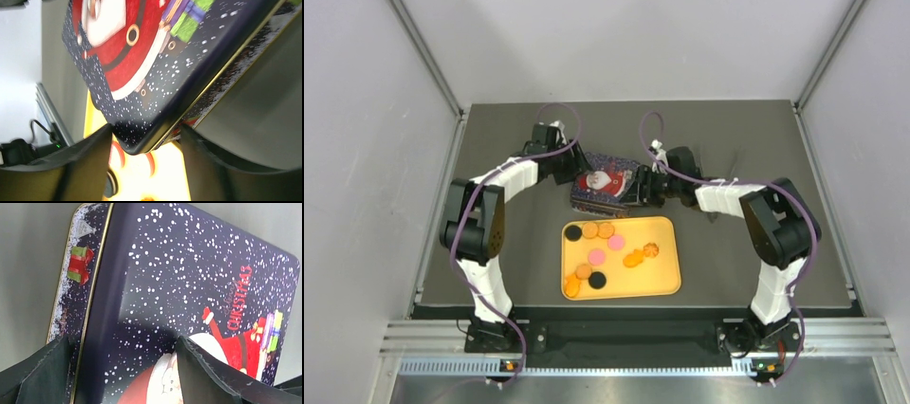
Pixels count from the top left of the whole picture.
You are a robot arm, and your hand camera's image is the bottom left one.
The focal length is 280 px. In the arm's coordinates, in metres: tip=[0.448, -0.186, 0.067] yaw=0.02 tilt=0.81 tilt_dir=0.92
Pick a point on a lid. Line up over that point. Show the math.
Lid: at (190, 300)
Spot straight below the gripper: (122, 343)
Offset right in the image ≈ 0.031 m
Offset up in the image ≈ 0.022 m
Image right, in the arm's axes = (cos(yaw), sin(yaw)) = (cos(0.02), sin(0.02)) = (1.000, 0.020)
Image up, in the arm's axes = (-sin(yaw), cos(yaw)) = (-0.020, 1.000)
Move = offset right · image right + offset up · image up = 0.031 · (1.000, 0.020) + 0.022 · (-0.020, 1.000) = (0.031, 0.023) m
New position = tip + move = (0.448, -0.186) + (0.031, 0.023) = (0.479, -0.163) m
Distance to move = √(0.031² + 0.023²) = 0.039 m
Lined up to begin with (within 0.02 m)? 0.039 ≥ 0.02, so no
